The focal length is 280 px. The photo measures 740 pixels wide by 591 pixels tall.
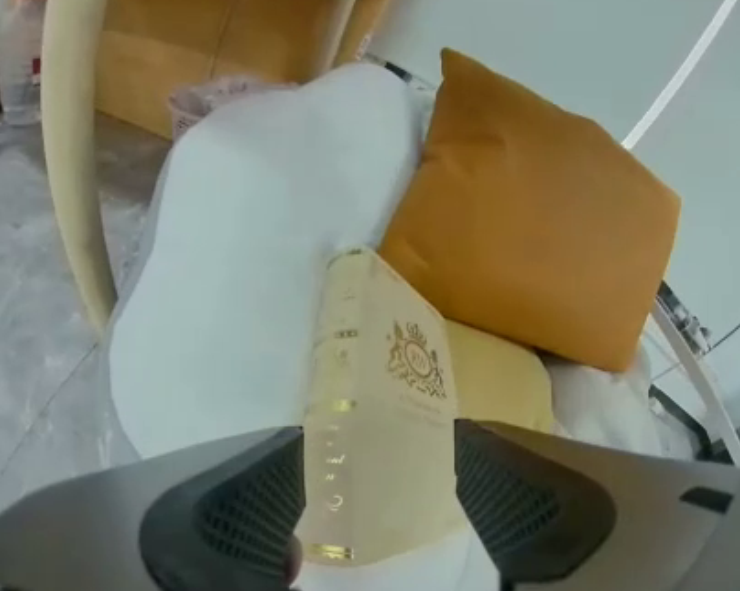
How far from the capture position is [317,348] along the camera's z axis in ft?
0.63

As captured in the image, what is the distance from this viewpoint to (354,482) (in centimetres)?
14.0

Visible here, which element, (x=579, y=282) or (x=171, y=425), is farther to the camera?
(x=579, y=282)

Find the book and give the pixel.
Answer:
(387, 421)

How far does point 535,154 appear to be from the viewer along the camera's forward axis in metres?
0.29

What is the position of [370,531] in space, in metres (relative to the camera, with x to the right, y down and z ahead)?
(-0.001, 0.141, 0.135)

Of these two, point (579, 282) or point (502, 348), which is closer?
point (579, 282)

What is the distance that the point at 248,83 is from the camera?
1.716 feet

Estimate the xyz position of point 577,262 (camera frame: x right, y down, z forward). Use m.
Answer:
(0.287, -0.046, 0.326)

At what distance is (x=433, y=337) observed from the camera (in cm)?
26.8

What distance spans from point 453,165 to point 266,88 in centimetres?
51.2

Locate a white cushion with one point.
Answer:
(248,268)

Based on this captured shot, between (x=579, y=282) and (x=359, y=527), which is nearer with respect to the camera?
(x=359, y=527)

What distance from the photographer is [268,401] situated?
18.1 cm

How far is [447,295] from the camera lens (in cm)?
35.2

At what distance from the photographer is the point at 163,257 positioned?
18.0 centimetres

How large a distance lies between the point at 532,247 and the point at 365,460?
1.025 feet

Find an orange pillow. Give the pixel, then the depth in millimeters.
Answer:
(533, 229), 312 millimeters

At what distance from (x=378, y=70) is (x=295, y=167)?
273mm

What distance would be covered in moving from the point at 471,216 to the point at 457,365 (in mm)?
188
